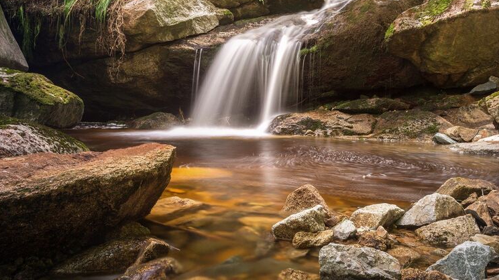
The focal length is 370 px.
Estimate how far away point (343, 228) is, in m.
2.57
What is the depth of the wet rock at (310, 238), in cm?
249.6
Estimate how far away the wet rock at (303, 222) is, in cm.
262.7
